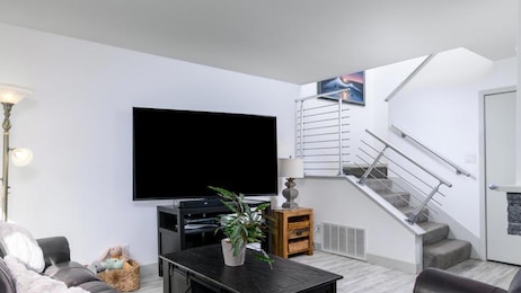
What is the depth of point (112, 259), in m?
3.252
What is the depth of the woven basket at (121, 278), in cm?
306.6
